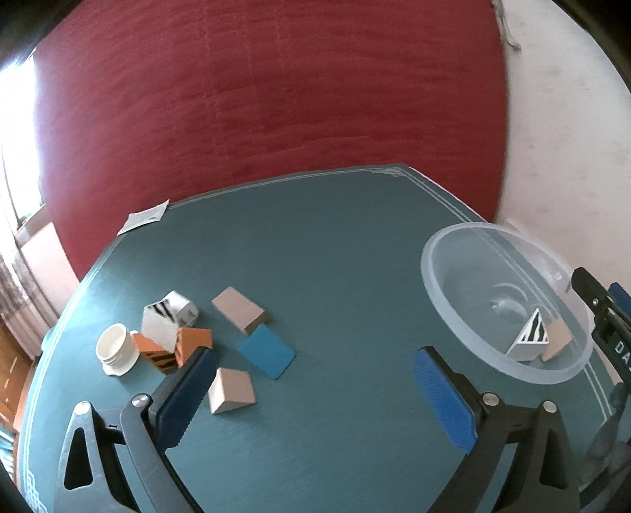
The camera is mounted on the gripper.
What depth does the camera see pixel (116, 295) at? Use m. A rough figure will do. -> 0.27 meters
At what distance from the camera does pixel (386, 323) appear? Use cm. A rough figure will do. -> 20 centimeters
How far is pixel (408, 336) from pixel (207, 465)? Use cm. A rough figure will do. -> 19 centimeters
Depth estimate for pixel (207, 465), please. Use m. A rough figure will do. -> 0.12 meters
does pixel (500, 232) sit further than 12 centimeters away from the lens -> yes
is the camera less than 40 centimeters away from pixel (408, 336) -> yes
